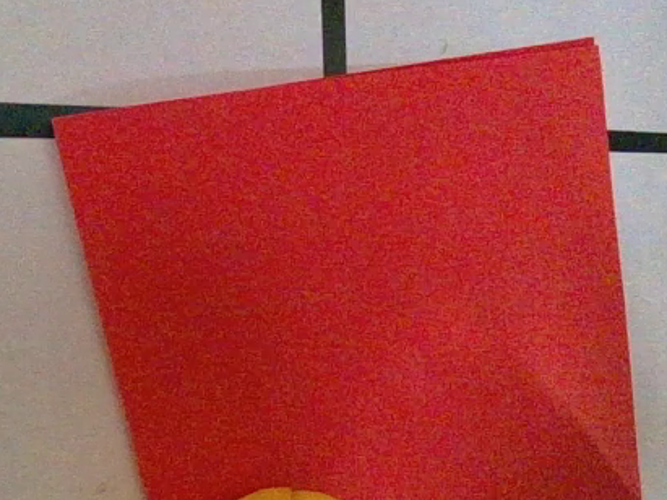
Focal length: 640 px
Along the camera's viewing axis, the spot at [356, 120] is 97mm out.
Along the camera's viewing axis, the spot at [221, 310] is 86mm out.
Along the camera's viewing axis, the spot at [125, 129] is 79mm out.
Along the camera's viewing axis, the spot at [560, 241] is 120mm out.
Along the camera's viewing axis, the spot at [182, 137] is 83mm out.
